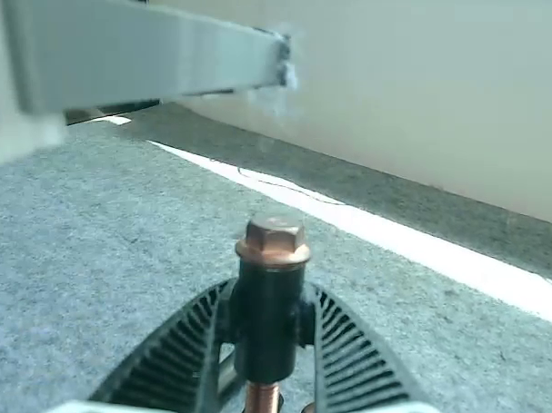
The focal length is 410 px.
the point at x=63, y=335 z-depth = 0.283 m
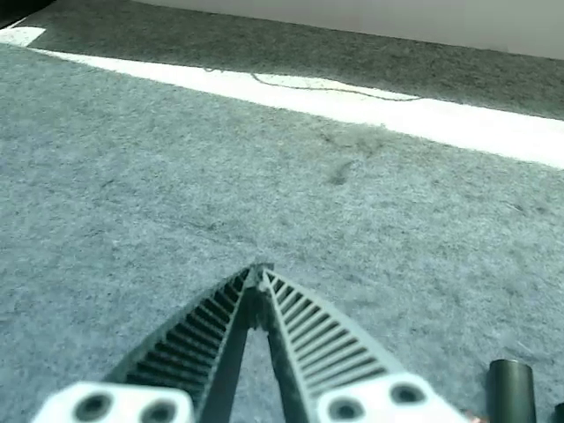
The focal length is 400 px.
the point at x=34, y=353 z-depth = 0.205 m
